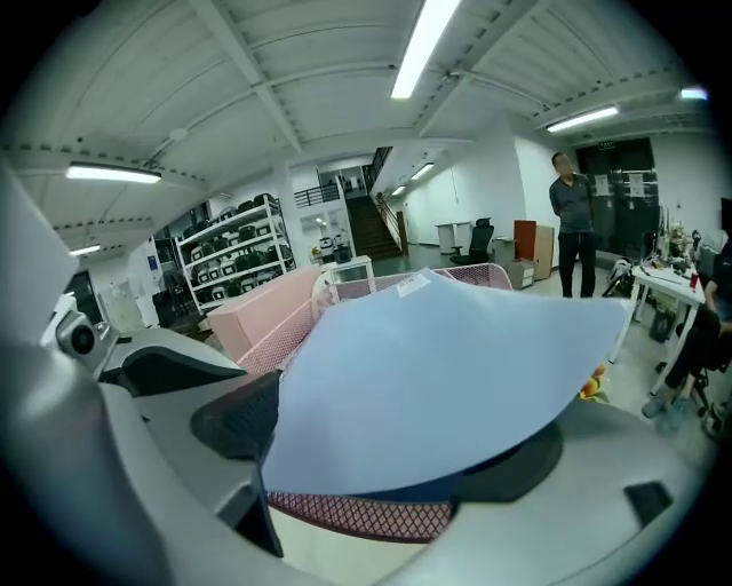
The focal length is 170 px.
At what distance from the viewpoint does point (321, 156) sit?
8.213 ft

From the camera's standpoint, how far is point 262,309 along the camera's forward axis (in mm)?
199

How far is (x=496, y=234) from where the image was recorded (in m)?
2.76

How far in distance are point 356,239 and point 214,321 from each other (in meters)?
5.29

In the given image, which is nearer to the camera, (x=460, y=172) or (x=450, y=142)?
(x=450, y=142)

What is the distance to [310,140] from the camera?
2.34 m

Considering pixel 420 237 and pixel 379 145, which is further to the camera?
pixel 420 237

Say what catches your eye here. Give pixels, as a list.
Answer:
- notebook (447,366)

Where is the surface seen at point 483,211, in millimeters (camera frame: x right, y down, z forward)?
(2442, -1620, 2924)

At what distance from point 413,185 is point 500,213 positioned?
3398 millimetres

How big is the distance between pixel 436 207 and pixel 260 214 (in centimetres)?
444.2

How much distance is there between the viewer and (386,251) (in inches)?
200.66

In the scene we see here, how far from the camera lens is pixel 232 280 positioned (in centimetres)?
273.8

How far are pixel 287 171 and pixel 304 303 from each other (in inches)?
132.13

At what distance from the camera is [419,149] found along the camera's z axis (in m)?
3.16

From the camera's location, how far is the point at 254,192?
4.98 meters

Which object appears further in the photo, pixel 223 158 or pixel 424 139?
pixel 424 139

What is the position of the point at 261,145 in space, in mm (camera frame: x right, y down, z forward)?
(-1640, -2331, 2050)
